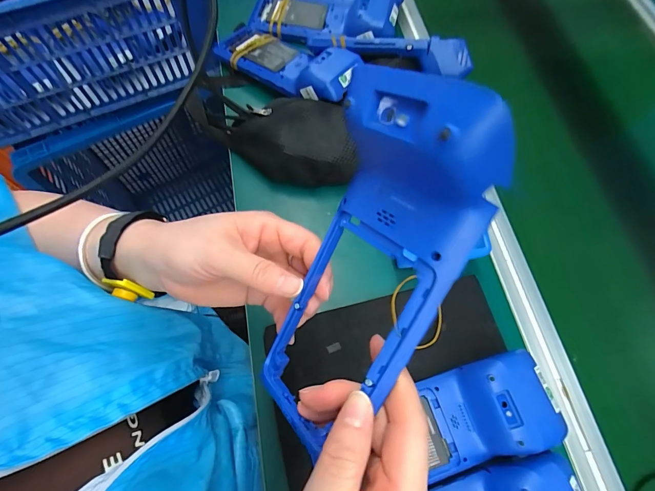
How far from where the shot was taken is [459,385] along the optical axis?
32.7 centimetres

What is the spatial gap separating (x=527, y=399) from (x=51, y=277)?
0.39 meters

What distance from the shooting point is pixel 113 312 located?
0.23m

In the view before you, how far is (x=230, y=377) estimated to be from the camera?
0.38 meters

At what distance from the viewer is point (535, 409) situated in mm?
299

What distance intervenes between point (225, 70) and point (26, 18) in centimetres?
22.9

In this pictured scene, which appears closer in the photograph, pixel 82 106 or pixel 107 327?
pixel 107 327

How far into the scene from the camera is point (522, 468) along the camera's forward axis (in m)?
0.29

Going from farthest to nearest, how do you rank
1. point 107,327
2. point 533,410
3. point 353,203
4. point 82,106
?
point 82,106, point 533,410, point 107,327, point 353,203

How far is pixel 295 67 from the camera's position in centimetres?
46.6

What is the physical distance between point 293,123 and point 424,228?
1.014 ft

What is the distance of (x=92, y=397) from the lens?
0.626 feet

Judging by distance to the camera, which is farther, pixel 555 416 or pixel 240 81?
pixel 240 81

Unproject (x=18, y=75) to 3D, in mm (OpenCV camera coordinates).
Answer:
(-406, -224, 450)

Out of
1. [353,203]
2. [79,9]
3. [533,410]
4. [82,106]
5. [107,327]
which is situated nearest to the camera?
[353,203]

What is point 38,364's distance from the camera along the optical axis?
7.13 inches

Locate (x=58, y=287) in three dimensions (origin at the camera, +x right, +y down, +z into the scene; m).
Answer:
(-0.175, 0.027, 0.222)

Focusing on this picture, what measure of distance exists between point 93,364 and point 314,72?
385 millimetres

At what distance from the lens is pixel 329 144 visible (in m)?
0.40

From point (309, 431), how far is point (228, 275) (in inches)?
3.97

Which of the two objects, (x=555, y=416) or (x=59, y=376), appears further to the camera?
(x=555, y=416)

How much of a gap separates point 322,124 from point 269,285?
26.2 cm

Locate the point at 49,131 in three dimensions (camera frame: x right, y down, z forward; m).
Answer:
(-0.433, -0.177, 0.532)
